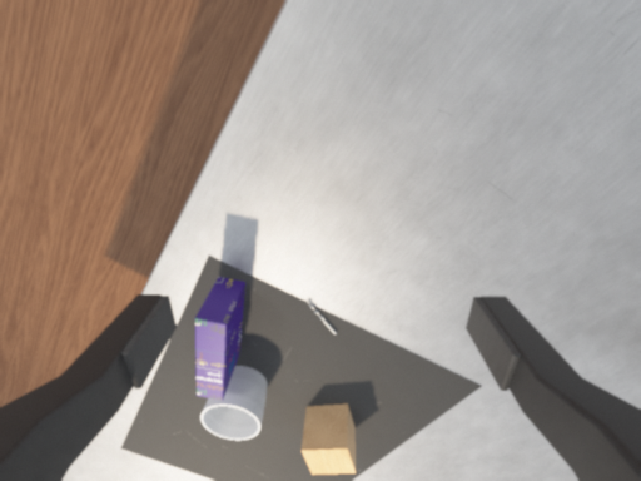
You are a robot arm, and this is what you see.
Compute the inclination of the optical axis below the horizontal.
59°

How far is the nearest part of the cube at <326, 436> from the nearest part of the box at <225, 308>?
4.9 inches

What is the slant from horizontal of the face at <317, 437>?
90°

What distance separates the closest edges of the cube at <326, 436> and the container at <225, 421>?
2.2 inches

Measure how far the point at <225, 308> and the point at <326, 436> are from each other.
8.8 inches

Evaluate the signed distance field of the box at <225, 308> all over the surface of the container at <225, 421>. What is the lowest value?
0.7 inches

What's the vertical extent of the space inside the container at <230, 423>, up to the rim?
2.0 inches

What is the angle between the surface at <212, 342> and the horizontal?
0°

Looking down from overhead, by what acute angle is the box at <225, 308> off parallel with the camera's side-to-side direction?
80°

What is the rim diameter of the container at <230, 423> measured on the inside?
2.6 inches

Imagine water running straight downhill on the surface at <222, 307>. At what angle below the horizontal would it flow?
90°

